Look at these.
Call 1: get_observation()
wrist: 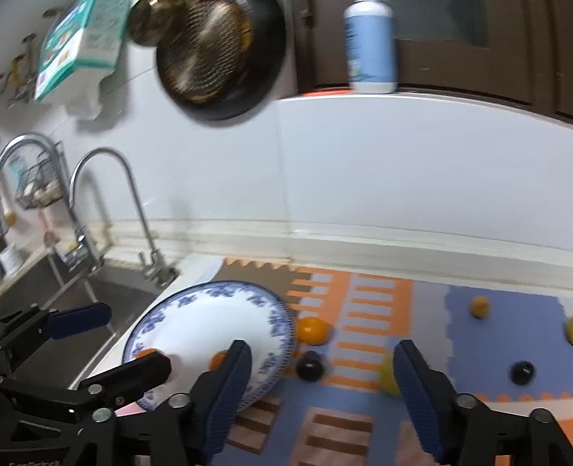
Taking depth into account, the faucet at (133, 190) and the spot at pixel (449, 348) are 48.5 centimetres apart.
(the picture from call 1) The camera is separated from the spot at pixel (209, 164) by 44.8 centimetres.
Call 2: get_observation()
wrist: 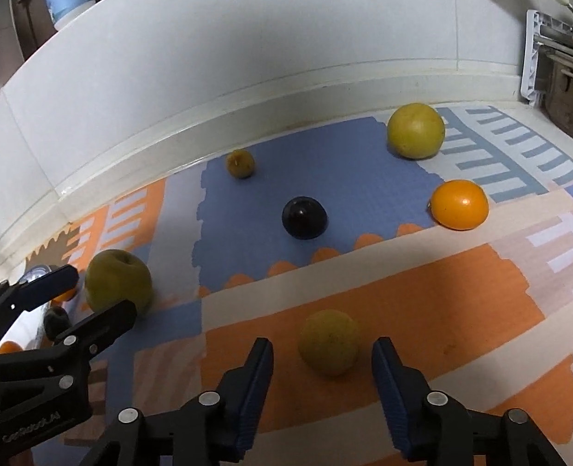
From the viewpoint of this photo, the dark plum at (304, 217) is 17.1 centimetres away.
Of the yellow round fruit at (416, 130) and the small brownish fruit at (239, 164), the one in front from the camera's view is the yellow round fruit.
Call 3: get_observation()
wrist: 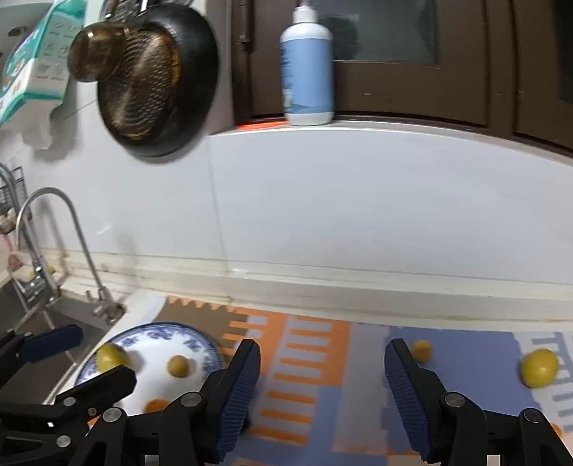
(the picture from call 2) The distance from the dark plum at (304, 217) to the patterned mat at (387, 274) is 6.0 centimetres.
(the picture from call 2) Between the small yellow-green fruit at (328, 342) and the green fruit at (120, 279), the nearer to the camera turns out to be the small yellow-green fruit.
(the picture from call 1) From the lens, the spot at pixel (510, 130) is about 25.7 centimetres away.
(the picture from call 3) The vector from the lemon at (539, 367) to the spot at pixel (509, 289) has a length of 13.9 centimetres.
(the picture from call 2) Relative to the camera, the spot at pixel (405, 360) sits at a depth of 11.1 centimetres.
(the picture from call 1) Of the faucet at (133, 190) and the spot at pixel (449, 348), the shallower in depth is the spot at pixel (449, 348).
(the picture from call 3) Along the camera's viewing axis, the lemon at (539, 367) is 19.2 centimetres out.
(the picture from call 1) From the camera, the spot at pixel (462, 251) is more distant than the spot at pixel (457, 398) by 27.9 centimetres.
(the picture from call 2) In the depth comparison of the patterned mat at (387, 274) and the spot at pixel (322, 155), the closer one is the patterned mat at (387, 274).
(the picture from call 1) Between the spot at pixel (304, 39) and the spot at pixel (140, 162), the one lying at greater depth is the spot at pixel (140, 162).
